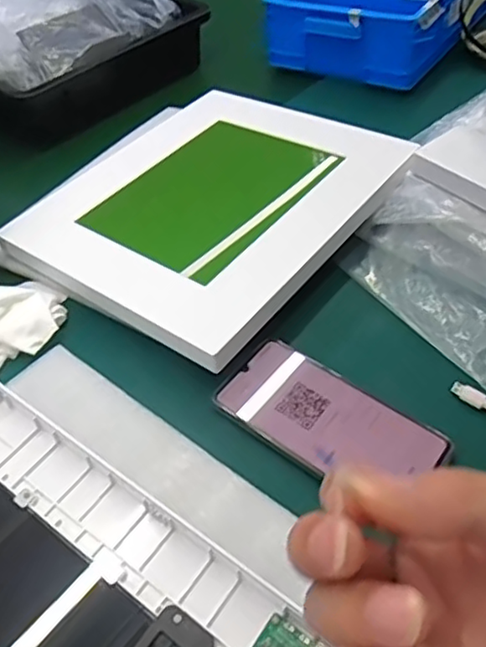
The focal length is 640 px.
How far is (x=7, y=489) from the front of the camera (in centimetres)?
40.1

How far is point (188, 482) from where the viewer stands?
0.41 meters

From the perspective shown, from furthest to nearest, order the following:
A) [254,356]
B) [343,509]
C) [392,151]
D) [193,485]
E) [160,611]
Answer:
[392,151], [254,356], [193,485], [160,611], [343,509]

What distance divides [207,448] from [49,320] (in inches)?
6.37

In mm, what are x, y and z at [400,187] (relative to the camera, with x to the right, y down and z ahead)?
(134, -116, 543)

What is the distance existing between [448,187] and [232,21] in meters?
0.96

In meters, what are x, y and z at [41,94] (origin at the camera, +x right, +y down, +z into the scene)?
(-0.215, -0.244, 0.659)

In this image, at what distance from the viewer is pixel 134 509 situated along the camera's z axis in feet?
1.29

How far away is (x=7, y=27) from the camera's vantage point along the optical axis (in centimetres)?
66.5

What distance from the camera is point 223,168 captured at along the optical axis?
671 millimetres

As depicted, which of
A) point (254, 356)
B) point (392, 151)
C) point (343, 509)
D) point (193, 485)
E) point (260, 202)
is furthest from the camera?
point (260, 202)

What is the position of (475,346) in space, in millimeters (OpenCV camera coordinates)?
(167, 16, 468)

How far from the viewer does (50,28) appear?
686 millimetres

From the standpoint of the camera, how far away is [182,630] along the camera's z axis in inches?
13.60

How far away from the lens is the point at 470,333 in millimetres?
477

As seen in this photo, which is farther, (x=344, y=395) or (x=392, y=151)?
(x=392, y=151)

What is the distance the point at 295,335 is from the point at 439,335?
0.352ft

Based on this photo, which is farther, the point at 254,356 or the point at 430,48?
the point at 430,48

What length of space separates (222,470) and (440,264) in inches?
9.59

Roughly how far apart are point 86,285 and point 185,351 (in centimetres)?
10.1

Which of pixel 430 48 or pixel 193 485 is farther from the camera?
pixel 430 48

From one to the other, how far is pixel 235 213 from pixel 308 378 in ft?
0.97

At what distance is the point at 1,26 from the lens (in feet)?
2.18
